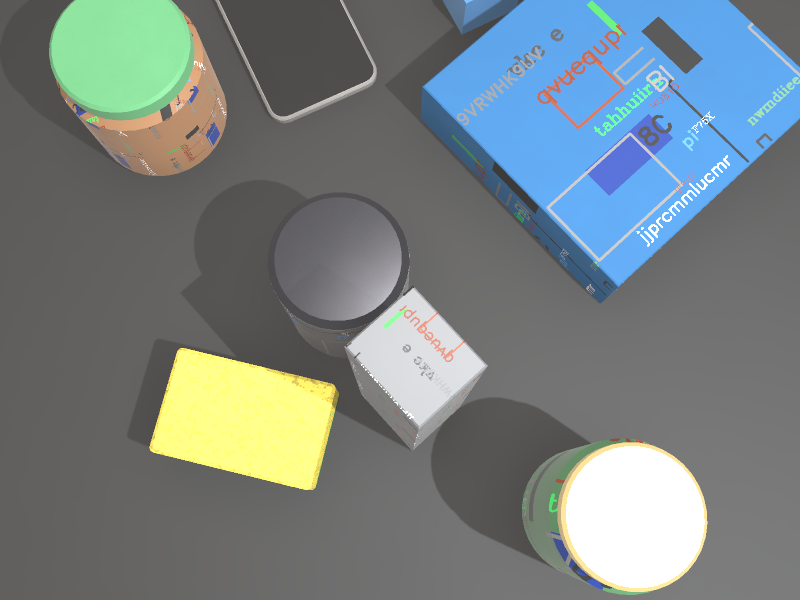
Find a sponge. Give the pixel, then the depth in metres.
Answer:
(245,419), 0.546 metres

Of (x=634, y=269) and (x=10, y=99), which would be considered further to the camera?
(x=10, y=99)

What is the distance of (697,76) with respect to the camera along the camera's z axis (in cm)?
57.8

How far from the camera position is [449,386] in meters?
0.397

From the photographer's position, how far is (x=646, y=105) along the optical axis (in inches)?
22.61

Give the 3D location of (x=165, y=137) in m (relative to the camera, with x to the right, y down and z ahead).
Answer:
(-0.137, -0.095, 0.557)

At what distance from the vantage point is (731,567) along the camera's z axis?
0.570m

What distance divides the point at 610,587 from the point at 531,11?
0.341 meters

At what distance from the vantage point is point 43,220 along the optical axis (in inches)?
24.11

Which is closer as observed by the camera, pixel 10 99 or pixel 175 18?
pixel 175 18

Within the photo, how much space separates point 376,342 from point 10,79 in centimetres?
37.6

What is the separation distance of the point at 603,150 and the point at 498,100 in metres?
0.069

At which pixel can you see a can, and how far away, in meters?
[337, 267], 0.493 meters

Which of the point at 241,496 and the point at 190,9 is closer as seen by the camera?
the point at 241,496

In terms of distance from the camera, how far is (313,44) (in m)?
0.628

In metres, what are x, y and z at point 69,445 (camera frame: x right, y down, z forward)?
(-0.202, 0.089, 0.584)

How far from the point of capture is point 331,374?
59.3 centimetres

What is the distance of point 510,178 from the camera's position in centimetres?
56.8

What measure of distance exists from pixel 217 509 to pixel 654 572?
0.865 ft
